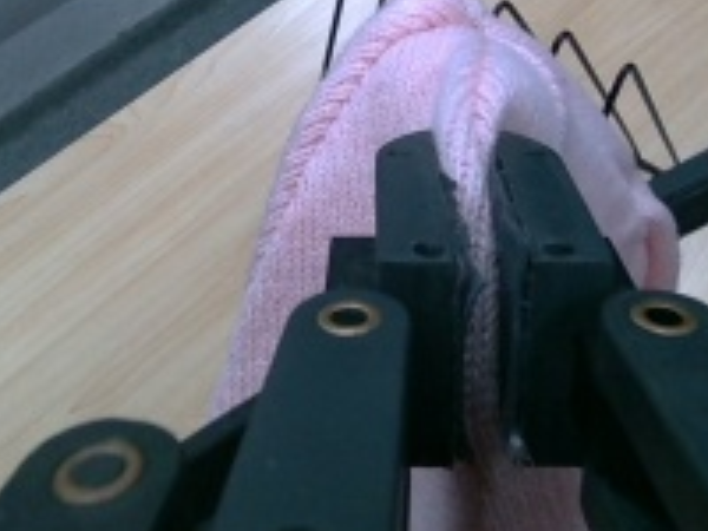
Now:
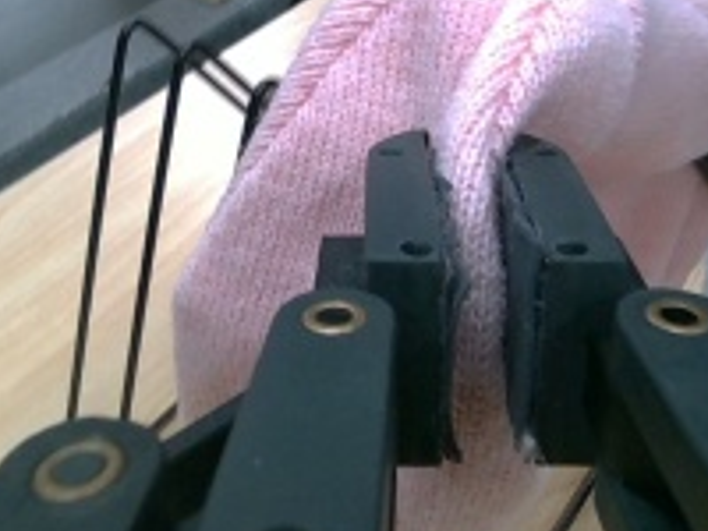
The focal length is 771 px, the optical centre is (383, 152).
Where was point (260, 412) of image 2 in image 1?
on the gripper
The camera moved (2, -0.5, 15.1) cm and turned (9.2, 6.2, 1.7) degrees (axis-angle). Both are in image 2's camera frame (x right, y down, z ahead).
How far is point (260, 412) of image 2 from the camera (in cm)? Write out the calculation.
In image 1: it moves with the camera, so can't triangulate
Depth ~ 5.8 cm
